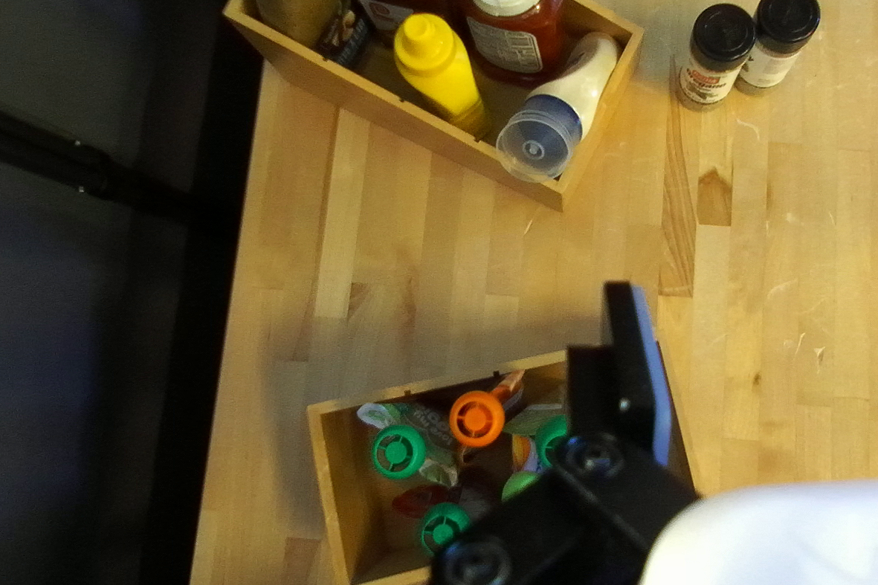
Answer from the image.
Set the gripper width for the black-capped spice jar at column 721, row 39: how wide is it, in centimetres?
4.0 centimetres.

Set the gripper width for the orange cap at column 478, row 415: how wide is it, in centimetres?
3.3 centimetres.

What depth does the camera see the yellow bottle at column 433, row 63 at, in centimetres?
52.2 centimetres.

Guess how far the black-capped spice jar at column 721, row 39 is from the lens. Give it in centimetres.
55.5 centimetres.

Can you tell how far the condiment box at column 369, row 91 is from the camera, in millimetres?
571 millimetres.

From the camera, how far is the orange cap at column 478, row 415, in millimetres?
457 millimetres.

